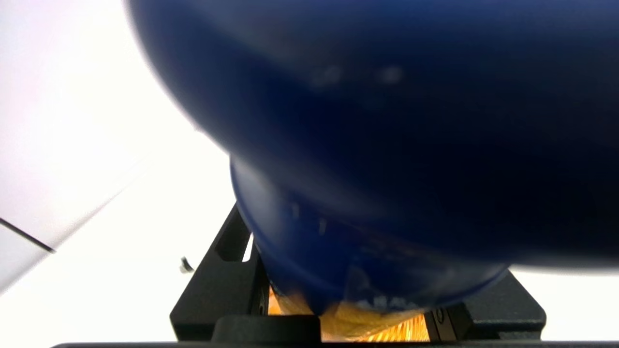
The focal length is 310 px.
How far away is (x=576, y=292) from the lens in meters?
0.241

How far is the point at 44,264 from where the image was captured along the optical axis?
0.993 feet

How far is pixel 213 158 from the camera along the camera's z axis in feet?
1.238

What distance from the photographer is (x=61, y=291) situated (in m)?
0.284

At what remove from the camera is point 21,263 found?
11.51 inches

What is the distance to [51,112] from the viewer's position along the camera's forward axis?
26.4 centimetres

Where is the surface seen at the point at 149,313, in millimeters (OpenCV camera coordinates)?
(-135, 117, 262)

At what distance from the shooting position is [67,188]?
11.82 inches

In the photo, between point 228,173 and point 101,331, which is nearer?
point 101,331

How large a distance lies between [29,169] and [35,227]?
61 millimetres

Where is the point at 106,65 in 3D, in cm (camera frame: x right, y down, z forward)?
(-18.7, -10.3, 28.5)

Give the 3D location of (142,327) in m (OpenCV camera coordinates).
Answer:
(-0.137, 0.125, 0.255)

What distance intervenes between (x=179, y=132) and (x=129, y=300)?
0.199 metres

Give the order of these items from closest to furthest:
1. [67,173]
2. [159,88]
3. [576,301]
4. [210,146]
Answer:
[576,301] < [67,173] < [159,88] < [210,146]

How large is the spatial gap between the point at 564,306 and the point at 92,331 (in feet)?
1.237

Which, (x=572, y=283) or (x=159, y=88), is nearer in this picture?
(x=572, y=283)

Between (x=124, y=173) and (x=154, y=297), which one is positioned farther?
(x=124, y=173)

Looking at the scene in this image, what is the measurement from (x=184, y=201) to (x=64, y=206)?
0.366 feet

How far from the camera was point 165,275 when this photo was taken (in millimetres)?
284

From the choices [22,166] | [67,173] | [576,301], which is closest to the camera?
[576,301]

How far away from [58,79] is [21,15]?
0.049 metres

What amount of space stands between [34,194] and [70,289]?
0.304 feet

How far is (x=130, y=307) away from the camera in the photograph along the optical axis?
267 mm
